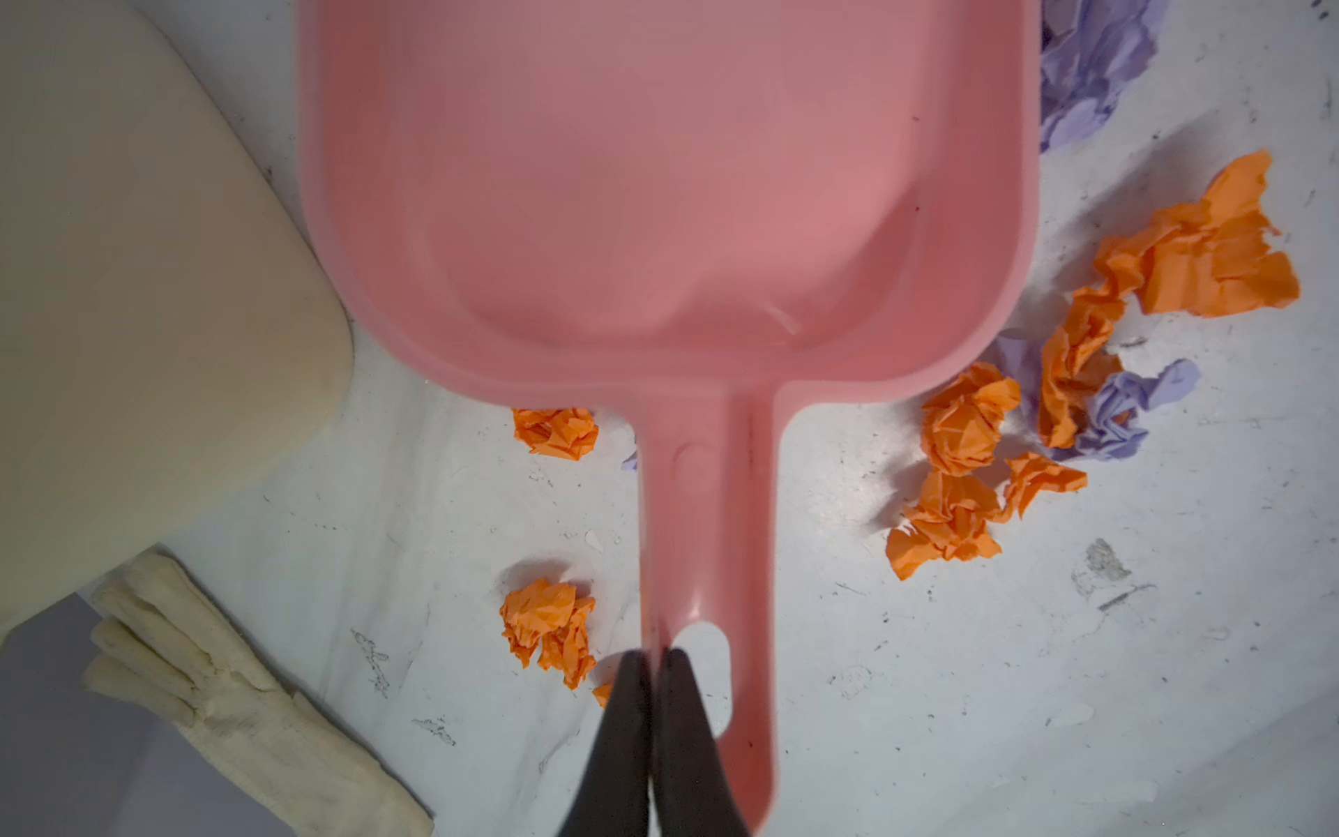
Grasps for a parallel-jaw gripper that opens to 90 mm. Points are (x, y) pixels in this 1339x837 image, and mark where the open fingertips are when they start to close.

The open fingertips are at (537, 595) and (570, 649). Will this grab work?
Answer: No

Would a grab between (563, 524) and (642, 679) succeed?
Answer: No

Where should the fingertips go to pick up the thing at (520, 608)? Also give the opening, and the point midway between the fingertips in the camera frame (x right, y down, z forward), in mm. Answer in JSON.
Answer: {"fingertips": [[509, 543], [610, 690]], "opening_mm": 88, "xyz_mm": [-45, 92, 226]}

